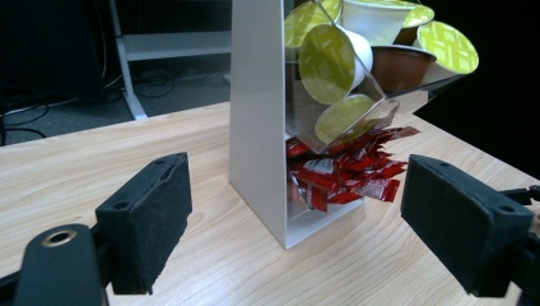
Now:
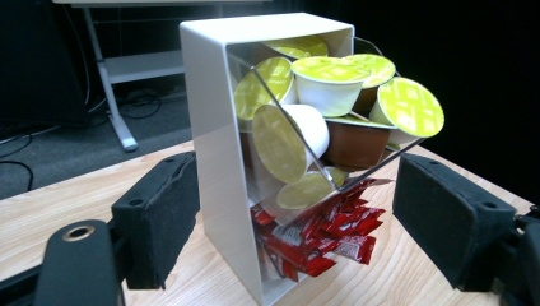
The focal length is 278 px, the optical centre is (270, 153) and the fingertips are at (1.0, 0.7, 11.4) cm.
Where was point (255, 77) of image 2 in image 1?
[309, 0]
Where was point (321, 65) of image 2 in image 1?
out of view
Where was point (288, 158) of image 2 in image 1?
[334, 77]
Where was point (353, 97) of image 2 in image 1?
[397, 29]
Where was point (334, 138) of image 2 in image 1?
[377, 63]
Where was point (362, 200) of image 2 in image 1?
[385, 153]
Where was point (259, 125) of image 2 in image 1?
[307, 49]
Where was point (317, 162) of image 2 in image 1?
[367, 72]
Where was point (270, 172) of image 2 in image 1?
[312, 97]
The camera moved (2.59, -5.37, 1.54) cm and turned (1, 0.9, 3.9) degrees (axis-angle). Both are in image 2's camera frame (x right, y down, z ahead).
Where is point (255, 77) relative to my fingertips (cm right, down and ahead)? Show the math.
Match in image 1: (309, 0)
Lens distortion: small
With the camera's turn undone = (309, 0) rotated by (-1, -0.9, -3.9) degrees = (294, 4)
Parallax in y = 4 − 77 = -73 px
Pixels from centre = 4 − 153 = -149 px
Depth = (focal length × move down − pixels from centre × move ahead) ÷ parallax = (278 × (-5.37) − (-149) × 1.54) ÷ (-73) = (-1492.86 − (-229.46)) ÷ (-73) = -1263.4 ÷ (-73) = 17.3 cm
Right of the camera = (x − centre x) × depth ÷ focal length = (255 − 270) × 17.3 ÷ 278 = -0.9 cm
Down from the camera = (y − centre y) × depth ÷ focal length = (77 − 153) × 17.3 ÷ 278 = -4.7 cm
From the fingertips = (right, down, depth) − fingertips = (-0.9, -4.7, 17.3) − (1.0, 0.7, 11.4) = (-1.9, -5.4, 5.9) cm
Between the fingers? no
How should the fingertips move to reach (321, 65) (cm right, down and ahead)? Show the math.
Match in image 1: out of view, so can't triangulate
Estimated depth ≈ 18.6 cm
Right of the camera = (x − centre x) × depth ÷ focal length = (321 − 270) × 18.6 ÷ 278 = 3.4 cm
Down from the camera = (y − centre y) × depth ÷ focal length = (65 − 153) × 18.6 ÷ 278 = -5.9 cm
From the fingertips = (right, down, depth) − fingertips = (3.4, -5.9, 18.6) − (1.0, 0.7, 11.4) = (2.4, -6.6, 7.2) cm
Between the fingers? no
